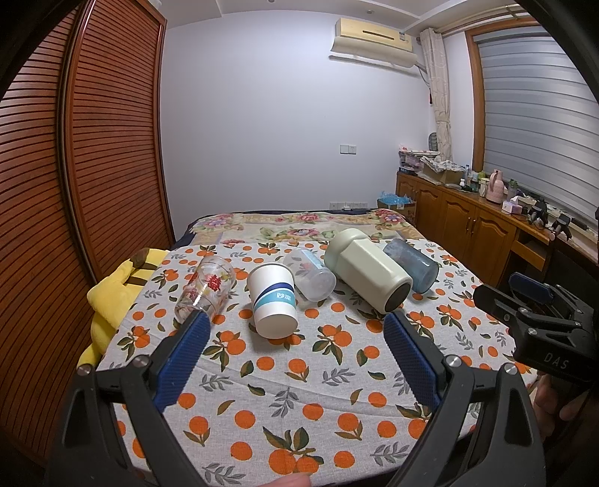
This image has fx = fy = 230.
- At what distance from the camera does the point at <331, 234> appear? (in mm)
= 1268
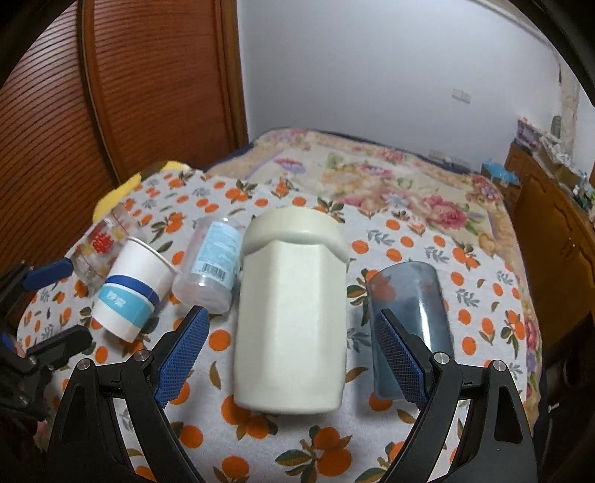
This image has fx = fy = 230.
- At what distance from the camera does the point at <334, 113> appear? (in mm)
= 1766
